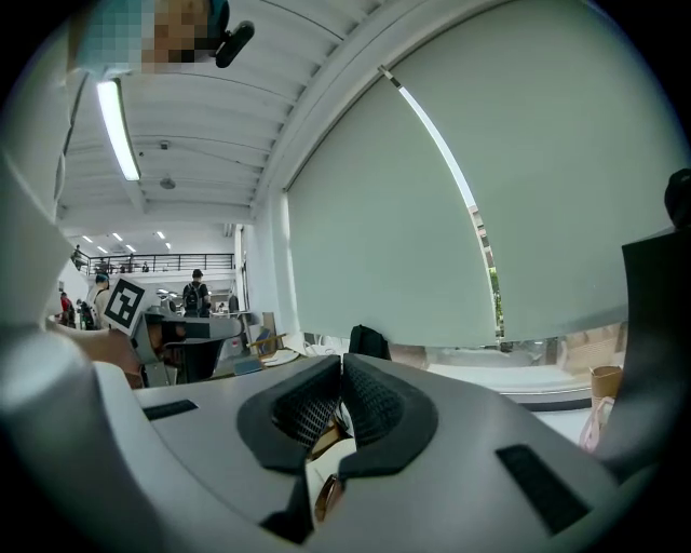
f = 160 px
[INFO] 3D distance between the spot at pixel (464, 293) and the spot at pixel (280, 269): 1.67 m
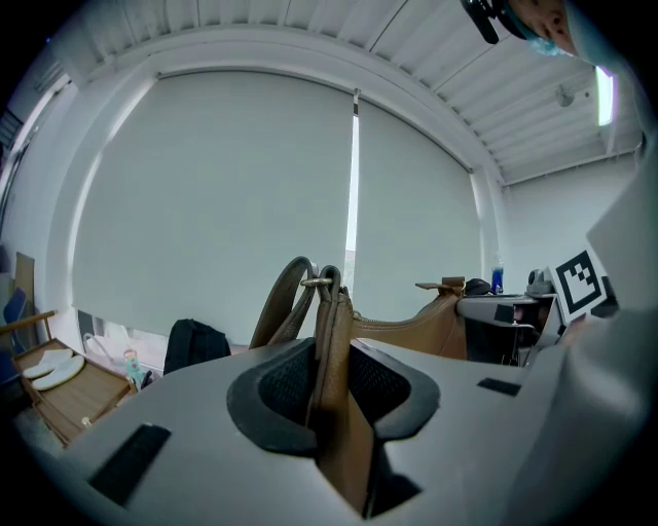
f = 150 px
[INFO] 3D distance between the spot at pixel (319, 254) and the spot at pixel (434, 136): 1.70 m
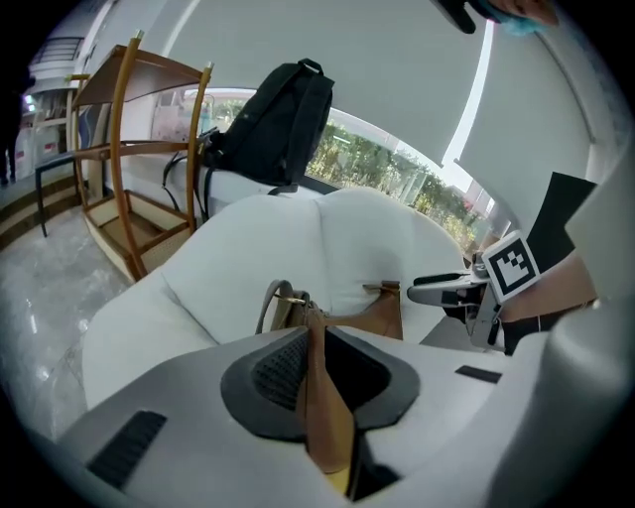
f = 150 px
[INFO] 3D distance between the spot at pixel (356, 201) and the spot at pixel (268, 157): 0.32 m
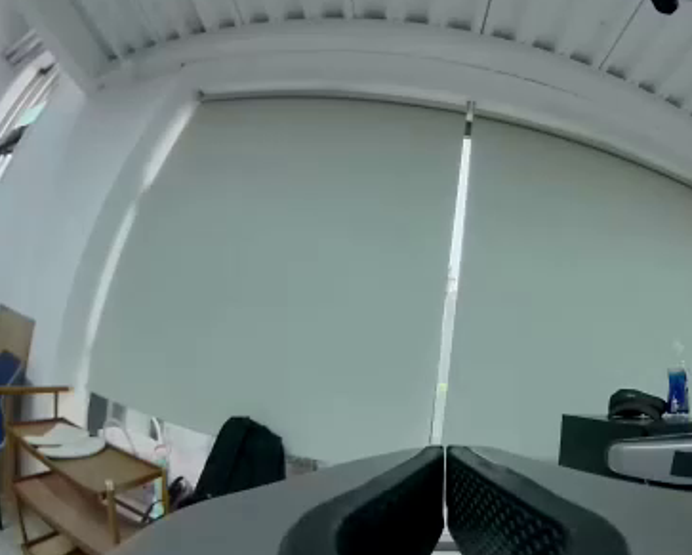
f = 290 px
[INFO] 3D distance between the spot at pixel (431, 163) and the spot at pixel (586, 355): 1.14 m
